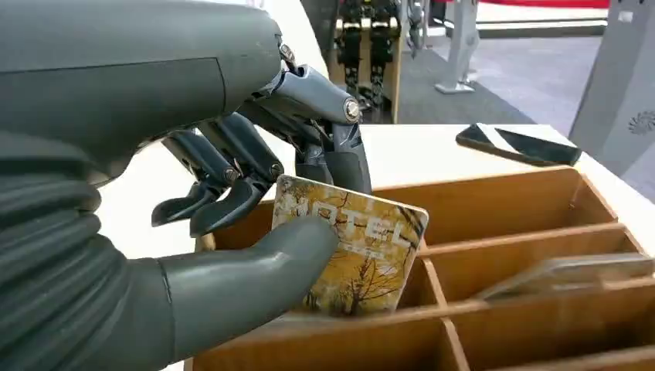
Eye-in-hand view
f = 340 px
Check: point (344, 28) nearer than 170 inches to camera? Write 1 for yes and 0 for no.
1

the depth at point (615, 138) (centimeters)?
around 119.8 centimeters

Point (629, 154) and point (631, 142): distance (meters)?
around 0.046 meters

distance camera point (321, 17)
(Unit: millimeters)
around 897 millimeters

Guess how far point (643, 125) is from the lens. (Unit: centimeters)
around 116.0 centimeters

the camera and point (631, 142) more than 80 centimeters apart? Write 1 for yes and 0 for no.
1

